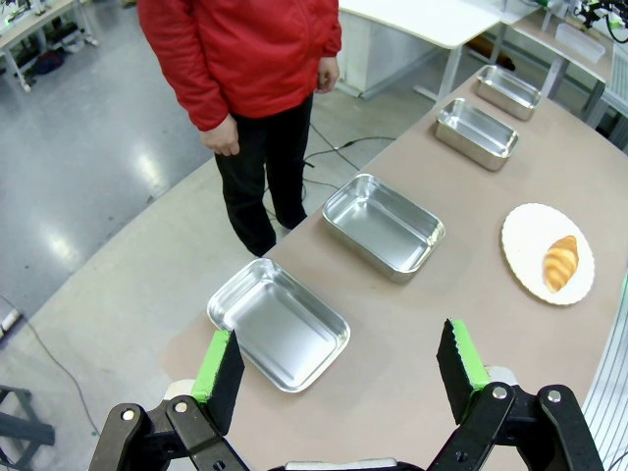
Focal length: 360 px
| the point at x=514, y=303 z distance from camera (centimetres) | 53.9 |
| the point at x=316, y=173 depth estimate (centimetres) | 188.1 |
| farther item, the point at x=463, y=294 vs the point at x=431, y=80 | point at x=431, y=80 |
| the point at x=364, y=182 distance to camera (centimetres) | 61.3 |
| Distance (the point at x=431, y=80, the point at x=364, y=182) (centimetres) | 224.0 |
